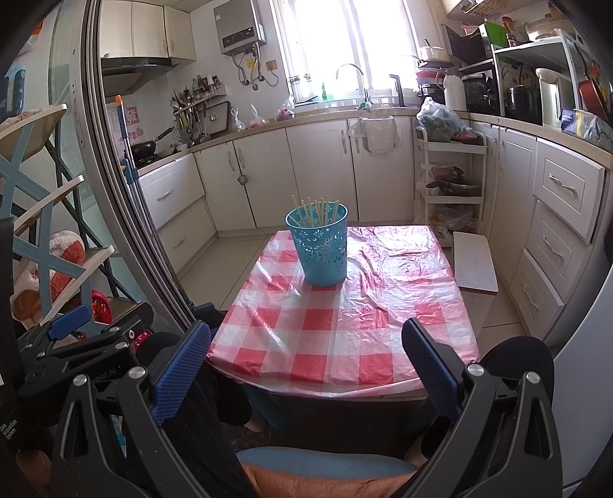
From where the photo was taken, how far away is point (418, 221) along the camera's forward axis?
121.6 centimetres

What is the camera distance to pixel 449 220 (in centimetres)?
114.6

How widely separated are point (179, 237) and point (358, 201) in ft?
3.933

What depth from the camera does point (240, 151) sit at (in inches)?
54.85

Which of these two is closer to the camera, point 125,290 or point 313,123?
point 125,290

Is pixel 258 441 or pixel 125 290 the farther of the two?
pixel 258 441

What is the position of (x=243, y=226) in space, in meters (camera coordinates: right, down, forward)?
(-0.479, -0.231, 1.743)

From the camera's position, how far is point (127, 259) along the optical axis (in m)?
0.486

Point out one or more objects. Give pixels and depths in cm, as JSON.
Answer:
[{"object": "blue perforated cup", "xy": [321, 245], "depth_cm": 46.1}, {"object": "red-and-white checked plastic cover", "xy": [345, 318], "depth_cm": 44.3}, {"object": "small white stool", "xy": [475, 268], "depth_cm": 69.0}, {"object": "trolley", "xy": [452, 200], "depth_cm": 102.7}]

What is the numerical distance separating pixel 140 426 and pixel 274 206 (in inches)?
63.26

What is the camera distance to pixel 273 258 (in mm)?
667

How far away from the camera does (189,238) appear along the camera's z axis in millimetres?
1520

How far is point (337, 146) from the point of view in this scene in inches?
49.85

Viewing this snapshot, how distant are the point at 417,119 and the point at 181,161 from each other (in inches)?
58.84

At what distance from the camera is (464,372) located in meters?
0.064

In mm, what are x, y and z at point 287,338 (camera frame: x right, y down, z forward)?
(-36, 154, 425)

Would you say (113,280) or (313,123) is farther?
(313,123)

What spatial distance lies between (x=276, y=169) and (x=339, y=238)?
1124mm
